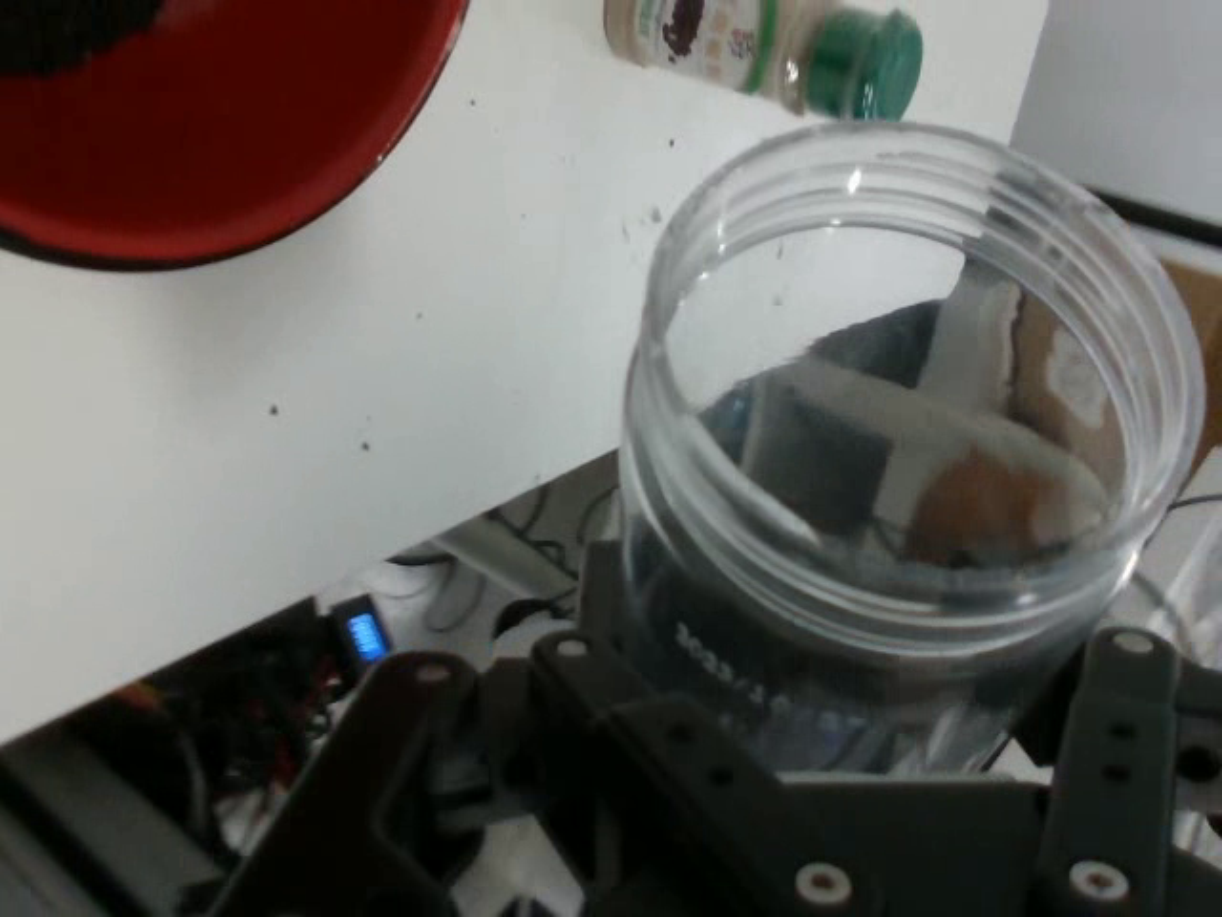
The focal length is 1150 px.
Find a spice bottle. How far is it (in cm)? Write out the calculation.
Location: (816, 56)
Opposite edges: (608, 35), (919, 67)
Size in the image = sqrt((919 - 608)**2 + (67 - 35)**2) = 313 px
Real size ~ 10.6 cm
Distance = focal length * real size / size in the image = 1150 * 10.6 / 313 = 38.9 cm
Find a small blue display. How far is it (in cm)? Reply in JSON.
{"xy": [367, 635], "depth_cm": 80.9}
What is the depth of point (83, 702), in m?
0.33
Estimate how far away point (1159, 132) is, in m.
1.15
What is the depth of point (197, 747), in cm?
67.4
